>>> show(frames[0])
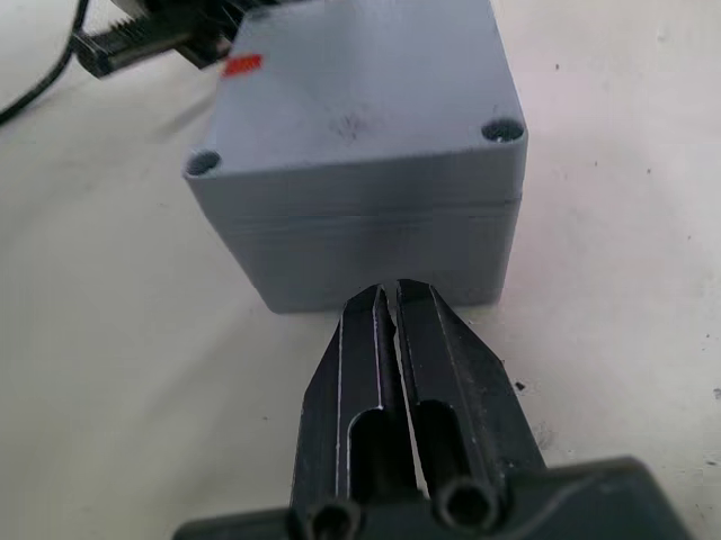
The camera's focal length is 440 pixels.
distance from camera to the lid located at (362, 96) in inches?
3.7

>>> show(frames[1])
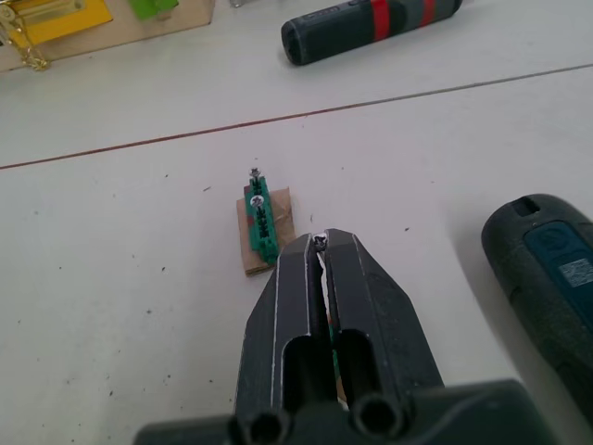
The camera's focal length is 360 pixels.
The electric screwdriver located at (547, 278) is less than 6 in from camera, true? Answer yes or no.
Yes

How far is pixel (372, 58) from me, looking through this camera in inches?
10.4

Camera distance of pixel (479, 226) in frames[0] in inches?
3.7

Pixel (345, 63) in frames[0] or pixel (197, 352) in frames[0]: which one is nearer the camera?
pixel (345, 63) in frames[0]

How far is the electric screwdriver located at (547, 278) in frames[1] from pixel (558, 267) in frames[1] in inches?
0.2

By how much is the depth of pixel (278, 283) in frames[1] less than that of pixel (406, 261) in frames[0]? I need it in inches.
0.9

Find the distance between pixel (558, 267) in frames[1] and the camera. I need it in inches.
4.5

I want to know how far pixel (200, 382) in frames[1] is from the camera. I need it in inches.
5.4

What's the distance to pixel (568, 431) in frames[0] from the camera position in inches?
3.9

